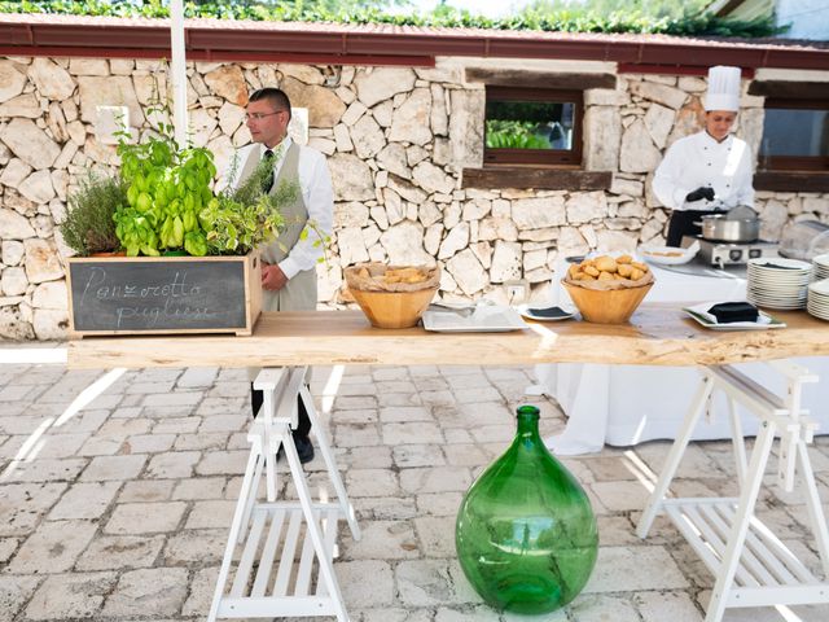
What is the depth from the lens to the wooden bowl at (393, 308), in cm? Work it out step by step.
Opposite edges: (351, 294), (436, 293)
Physical size parallel to the image plane ~ 27.5 cm
Size in the image = sqrt((436 - 351)**2 + (294 - 293)**2) = 85 px
Focal length ~ 740 px
Distance from the camera = focal length * physical size / size in the image = 740 * 27.5 / 85 = 239.4 cm
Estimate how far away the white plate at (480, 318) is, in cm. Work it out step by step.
Opposite edges: (421, 318), (523, 319)
Physical size parallel to the image plane ~ 33.8 cm
Size in the image = sqrt((523 - 421)**2 + (319 - 318)**2) = 102 px
Distance from the camera = focal length * physical size / size in the image = 740 * 33.8 / 102 = 245.2 cm
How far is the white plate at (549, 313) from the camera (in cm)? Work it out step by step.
Opposite edges: (521, 315), (573, 313)
Physical size parallel to the image plane ~ 18.6 cm
Size in the image = sqrt((573 - 521)**2 + (315 - 313)**2) = 52 px
Distance from the camera = focal length * physical size / size in the image = 740 * 18.6 / 52 = 264.7 cm
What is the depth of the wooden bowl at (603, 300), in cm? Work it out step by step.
Opposite edges: (563, 285), (652, 285)
Physical size parallel to the image plane ~ 29.8 cm
Size in the image = 652 - 563 = 89 px
Distance from the camera = focal length * physical size / size in the image = 740 * 29.8 / 89 = 247.8 cm
